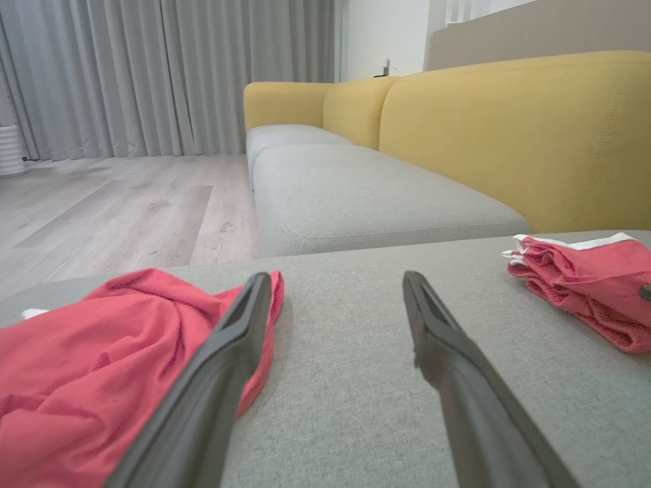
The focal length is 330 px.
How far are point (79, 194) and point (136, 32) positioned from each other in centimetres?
177.3

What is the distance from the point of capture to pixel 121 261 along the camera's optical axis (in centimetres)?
123.1

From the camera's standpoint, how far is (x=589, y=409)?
0.649 ft

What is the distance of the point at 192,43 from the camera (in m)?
3.079

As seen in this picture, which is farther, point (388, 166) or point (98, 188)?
point (98, 188)

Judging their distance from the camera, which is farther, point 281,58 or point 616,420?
point 281,58

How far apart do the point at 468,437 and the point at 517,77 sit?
983 millimetres

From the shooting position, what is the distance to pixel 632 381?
0.216 m

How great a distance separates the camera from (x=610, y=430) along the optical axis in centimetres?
18.4

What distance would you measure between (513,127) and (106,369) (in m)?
0.920

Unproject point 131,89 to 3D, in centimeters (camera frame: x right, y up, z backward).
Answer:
(-177.4, 141.4, -309.3)

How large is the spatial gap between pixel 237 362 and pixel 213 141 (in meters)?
3.701

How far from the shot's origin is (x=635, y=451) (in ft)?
0.568

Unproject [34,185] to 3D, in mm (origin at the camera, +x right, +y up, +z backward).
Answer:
(-1976, 401, -2267)

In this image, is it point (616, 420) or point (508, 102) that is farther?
point (508, 102)

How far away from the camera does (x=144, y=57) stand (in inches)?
118.92

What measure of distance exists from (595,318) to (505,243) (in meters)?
0.206

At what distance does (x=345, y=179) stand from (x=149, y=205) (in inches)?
56.66

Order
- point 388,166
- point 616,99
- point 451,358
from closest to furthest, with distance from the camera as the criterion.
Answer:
point 451,358 < point 616,99 < point 388,166

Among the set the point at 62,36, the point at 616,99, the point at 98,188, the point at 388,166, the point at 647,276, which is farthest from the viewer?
the point at 62,36

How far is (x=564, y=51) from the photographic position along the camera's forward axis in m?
0.976

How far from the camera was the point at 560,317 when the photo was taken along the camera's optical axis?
28.2cm

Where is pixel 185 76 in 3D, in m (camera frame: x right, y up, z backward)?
(-1.303, 1.563, -3.166)
